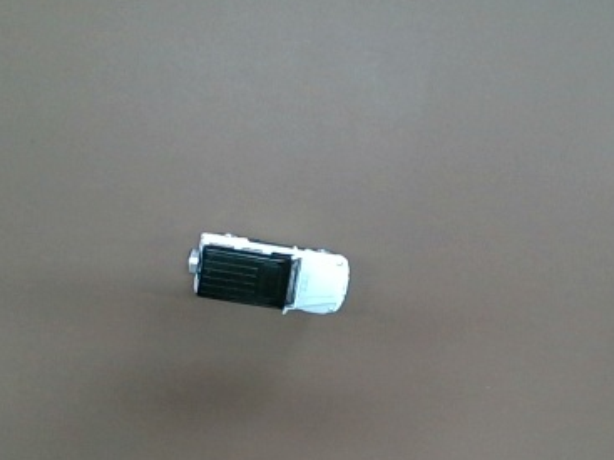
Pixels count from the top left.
**How far does the camera sit from the spot at (399,22) (centimetres)? Answer in JSON.**
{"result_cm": 54}

**Range to the spot at (499,96) (centimetres)? Answer in JSON.**
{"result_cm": 55}

**What is the distance between the camera and the spot at (397,141) (centimetres)? Answer in JSON.**
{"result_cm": 55}

**What distance is the spot at (0,395) from the camera at (centimetres)? Answer in JSON.**
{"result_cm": 55}

**Let me know the depth of the jeep seen at (273,273). Give it in centimetres. Answer in JSON.**
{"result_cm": 50}

**Where along the depth axis is the spot at (593,260), counting from the camera (centimetres)? Answer in JSON.**
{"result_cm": 57}

**The spot at (442,102) is how far from the camera (centimetres)? Answer in JSON.**
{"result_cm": 55}

